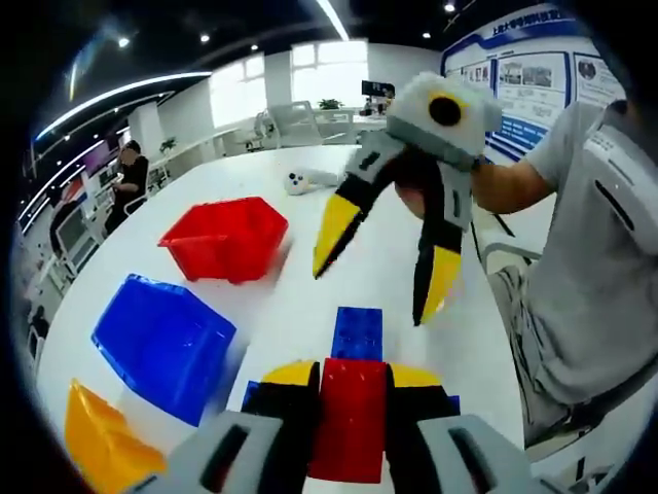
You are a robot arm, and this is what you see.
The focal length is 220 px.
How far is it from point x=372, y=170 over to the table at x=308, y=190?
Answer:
Straight line: 0.382 m.
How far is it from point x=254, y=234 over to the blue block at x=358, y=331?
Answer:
Straight line: 0.266 m.
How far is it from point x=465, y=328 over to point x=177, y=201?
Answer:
Straight line: 0.837 m.
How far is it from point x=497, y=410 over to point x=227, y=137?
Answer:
Straight line: 4.990 m.
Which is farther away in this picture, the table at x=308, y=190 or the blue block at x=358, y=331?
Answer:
The table is the farther one.
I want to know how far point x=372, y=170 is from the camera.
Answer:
Estimated at 0.138 m.
